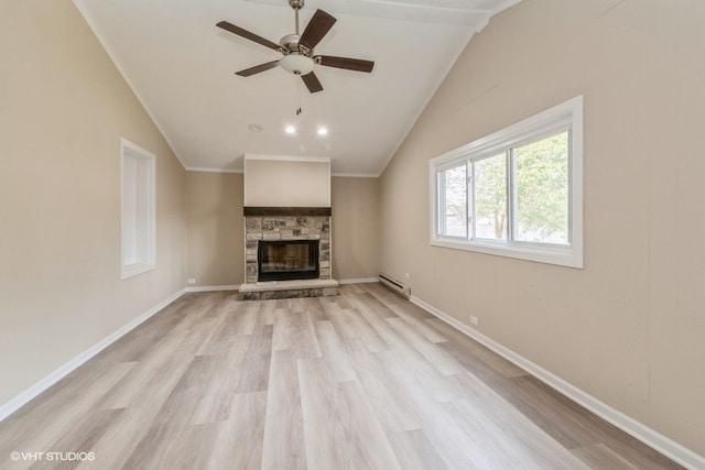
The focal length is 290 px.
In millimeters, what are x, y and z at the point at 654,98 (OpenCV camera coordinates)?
(1688, -763, 1612)

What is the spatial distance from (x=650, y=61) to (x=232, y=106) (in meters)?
4.19

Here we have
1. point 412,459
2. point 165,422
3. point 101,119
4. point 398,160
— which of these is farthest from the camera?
point 398,160

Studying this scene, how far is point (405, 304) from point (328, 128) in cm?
304

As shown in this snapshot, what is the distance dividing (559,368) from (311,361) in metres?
2.00

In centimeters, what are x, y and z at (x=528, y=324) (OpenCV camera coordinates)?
(150, 76, 246)

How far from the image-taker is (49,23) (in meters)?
2.30

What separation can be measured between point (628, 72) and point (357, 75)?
2656 mm

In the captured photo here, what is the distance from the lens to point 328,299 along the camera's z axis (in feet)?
15.9

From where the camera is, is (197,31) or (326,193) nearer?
(197,31)

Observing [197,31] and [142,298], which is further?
[142,298]

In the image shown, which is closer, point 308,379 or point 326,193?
point 308,379

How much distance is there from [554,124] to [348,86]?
247 cm

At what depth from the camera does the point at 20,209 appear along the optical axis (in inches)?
80.5

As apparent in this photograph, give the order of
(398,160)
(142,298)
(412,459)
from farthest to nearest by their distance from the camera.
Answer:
1. (398,160)
2. (142,298)
3. (412,459)

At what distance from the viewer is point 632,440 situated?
65.2 inches

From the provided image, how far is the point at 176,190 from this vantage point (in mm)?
5027

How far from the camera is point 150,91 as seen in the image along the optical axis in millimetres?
3658

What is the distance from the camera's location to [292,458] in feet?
5.04

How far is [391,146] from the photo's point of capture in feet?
17.1

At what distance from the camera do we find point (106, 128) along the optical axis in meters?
3.04

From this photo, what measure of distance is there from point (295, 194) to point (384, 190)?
182 centimetres

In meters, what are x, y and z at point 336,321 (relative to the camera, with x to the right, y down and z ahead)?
(-0.21, 1.12, 3.73)
